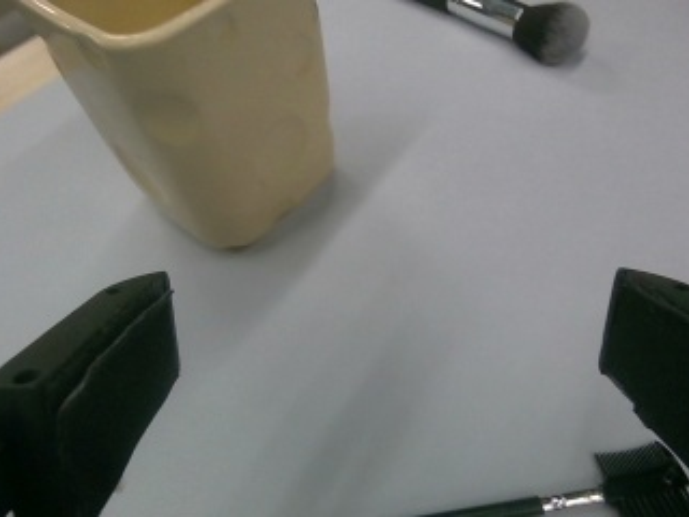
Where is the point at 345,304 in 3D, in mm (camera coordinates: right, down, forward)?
(0, 20, 200)

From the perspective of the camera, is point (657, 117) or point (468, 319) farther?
point (657, 117)

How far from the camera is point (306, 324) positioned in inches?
7.76

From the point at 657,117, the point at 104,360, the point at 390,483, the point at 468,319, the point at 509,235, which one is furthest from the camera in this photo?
the point at 657,117

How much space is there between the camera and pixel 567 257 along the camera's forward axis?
20.6 centimetres

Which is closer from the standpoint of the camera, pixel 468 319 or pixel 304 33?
pixel 304 33

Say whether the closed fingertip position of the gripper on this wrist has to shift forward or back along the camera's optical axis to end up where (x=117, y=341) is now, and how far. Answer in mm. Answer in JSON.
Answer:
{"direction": "back", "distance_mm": 42}

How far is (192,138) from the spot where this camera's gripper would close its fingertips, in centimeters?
8.7

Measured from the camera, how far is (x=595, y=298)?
19.4cm

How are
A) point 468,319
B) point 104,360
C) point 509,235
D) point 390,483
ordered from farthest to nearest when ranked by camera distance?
point 509,235, point 468,319, point 390,483, point 104,360

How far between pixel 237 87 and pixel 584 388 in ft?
0.543

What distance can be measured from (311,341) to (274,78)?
0.102 meters

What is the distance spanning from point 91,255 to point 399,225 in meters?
0.149

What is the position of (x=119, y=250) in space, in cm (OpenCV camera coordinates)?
(-10.8, -0.4, 22.4)

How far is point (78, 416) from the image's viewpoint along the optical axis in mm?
63

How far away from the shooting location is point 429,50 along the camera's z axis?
0.292 metres

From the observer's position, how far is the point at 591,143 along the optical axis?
24.1cm

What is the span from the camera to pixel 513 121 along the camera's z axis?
25.3 centimetres

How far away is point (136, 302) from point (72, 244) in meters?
0.179

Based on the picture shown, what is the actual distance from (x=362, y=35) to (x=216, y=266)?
188 millimetres

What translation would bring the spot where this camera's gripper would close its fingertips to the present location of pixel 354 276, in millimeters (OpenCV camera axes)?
(-5, 1, 95)

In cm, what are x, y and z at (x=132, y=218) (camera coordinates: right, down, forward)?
(-10.7, -2.0, 23.4)

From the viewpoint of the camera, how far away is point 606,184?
22.6cm

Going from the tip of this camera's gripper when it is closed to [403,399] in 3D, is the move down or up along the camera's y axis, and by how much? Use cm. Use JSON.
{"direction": "down", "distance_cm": 4.6}

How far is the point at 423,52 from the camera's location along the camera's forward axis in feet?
0.956

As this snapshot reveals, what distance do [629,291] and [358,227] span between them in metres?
0.148

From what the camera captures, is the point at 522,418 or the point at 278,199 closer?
the point at 522,418
